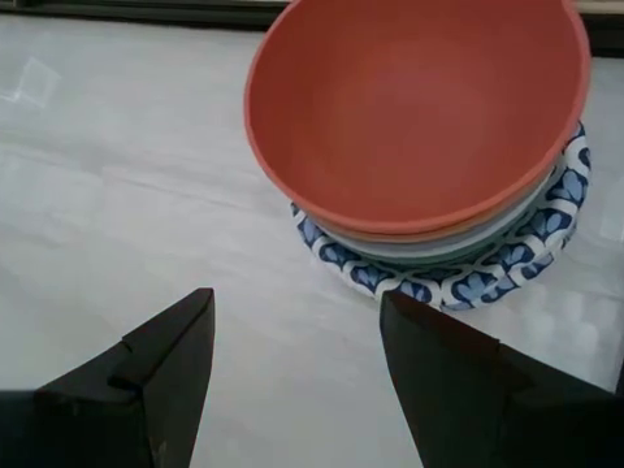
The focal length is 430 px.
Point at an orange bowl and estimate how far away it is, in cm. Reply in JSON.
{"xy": [415, 98], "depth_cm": 24.7}
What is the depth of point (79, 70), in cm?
53.8
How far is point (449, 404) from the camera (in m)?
0.075
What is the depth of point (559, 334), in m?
0.272
